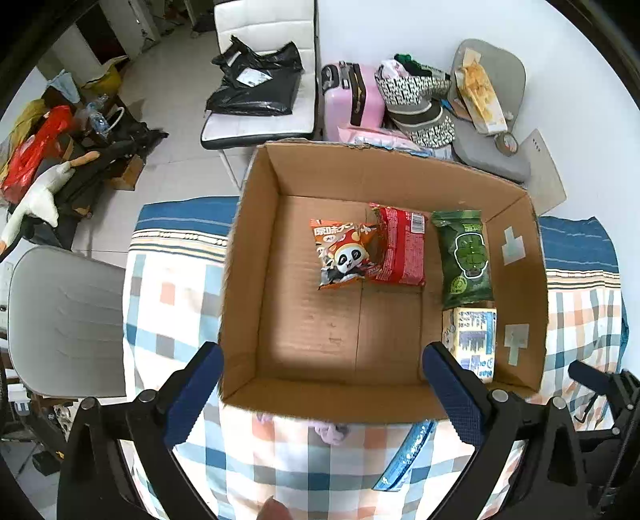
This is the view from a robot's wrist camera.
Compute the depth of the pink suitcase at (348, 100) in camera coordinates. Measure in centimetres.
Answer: 71.5
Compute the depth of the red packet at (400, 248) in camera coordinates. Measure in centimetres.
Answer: 28.0
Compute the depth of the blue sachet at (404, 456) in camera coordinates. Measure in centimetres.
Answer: 23.6
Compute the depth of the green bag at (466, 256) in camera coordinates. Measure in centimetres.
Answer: 26.3
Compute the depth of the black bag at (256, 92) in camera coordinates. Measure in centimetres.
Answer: 70.8
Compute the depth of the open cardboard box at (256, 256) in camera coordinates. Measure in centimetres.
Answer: 26.0
